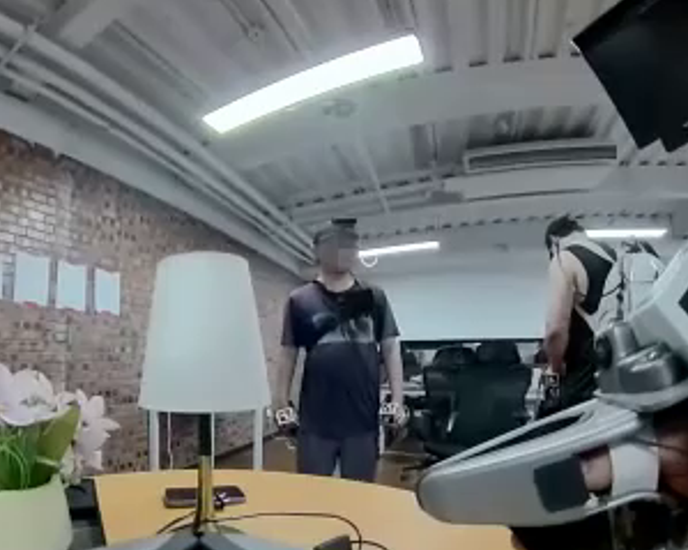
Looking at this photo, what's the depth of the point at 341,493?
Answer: It's 0.620 m away.
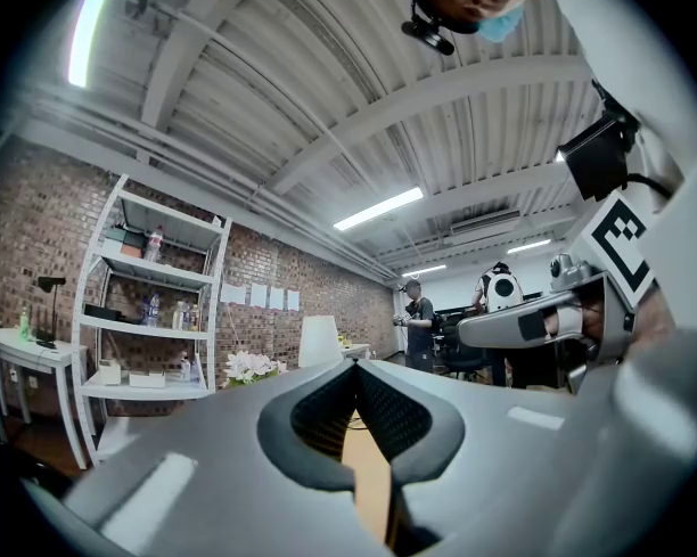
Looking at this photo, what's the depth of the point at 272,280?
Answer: It's 2.249 m away.
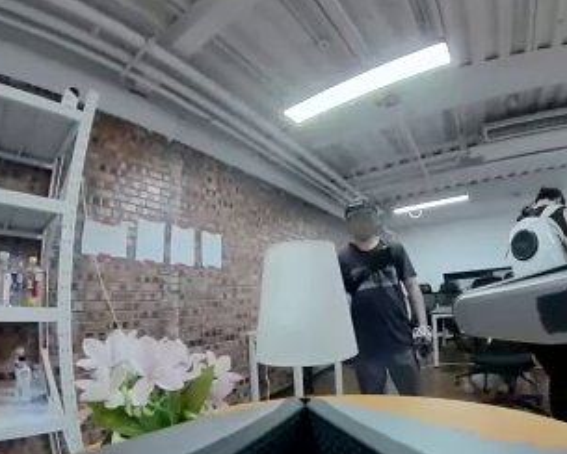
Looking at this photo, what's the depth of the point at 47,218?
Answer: It's 1.089 m away.
